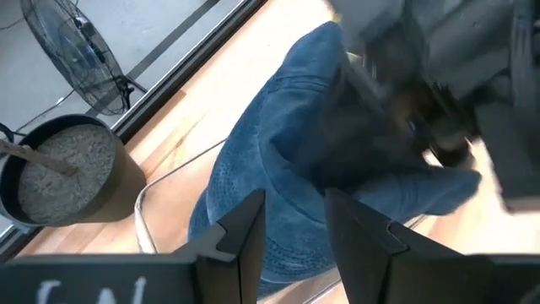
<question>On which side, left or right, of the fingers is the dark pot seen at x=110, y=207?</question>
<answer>left</answer>
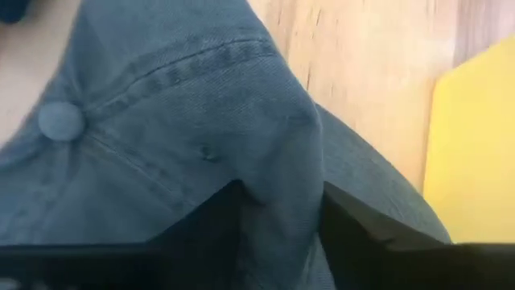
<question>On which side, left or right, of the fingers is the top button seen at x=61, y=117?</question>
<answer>left</answer>
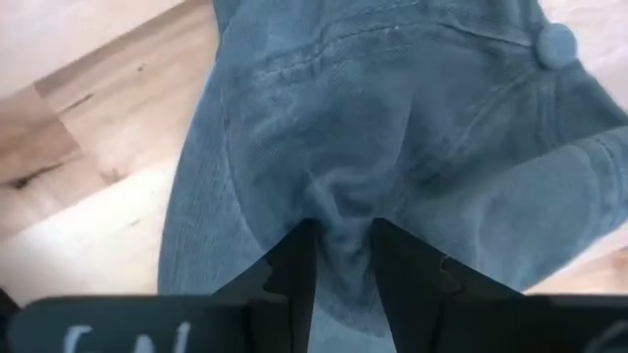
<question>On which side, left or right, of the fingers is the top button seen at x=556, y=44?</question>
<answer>right</answer>
